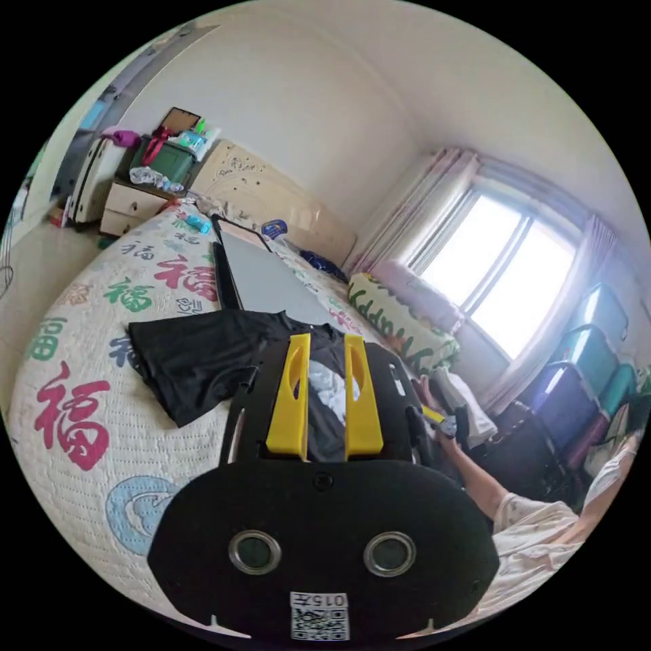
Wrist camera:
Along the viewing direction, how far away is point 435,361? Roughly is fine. 37 inches
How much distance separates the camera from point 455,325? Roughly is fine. 41 inches
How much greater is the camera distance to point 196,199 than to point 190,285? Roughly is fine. 22 inches
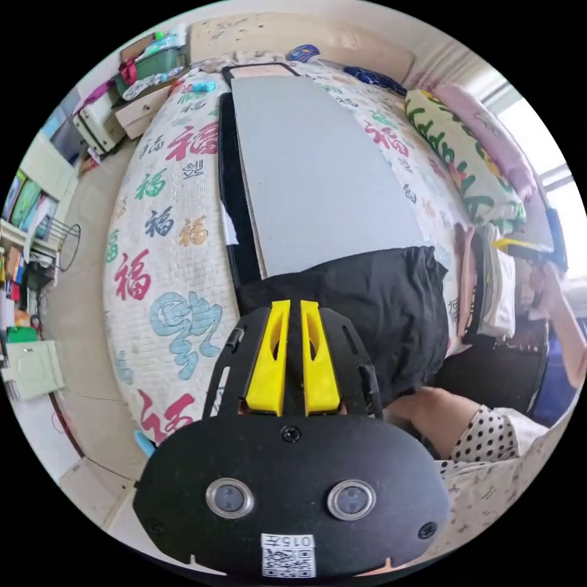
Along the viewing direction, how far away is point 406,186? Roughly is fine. 15 inches
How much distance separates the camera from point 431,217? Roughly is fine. 16 inches
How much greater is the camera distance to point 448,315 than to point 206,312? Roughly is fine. 4 inches
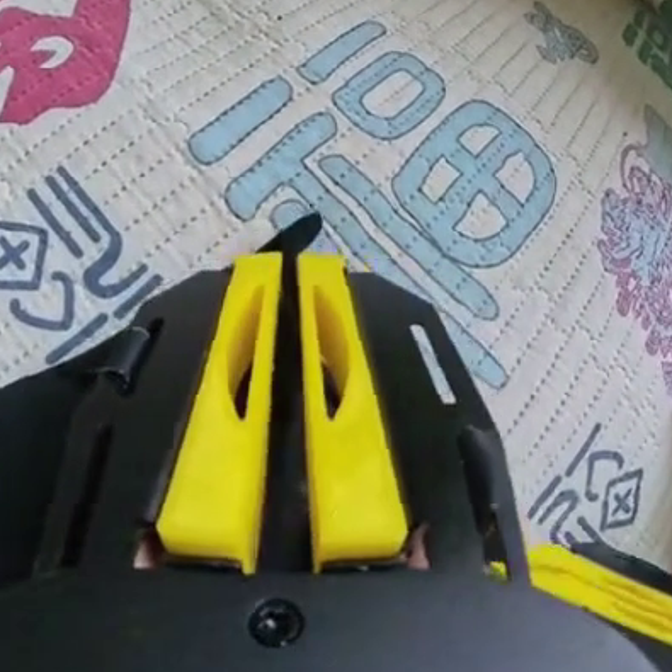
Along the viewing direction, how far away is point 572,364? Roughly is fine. 8 inches
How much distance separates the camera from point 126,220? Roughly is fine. 6 inches
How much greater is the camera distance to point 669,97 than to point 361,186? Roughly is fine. 3 inches
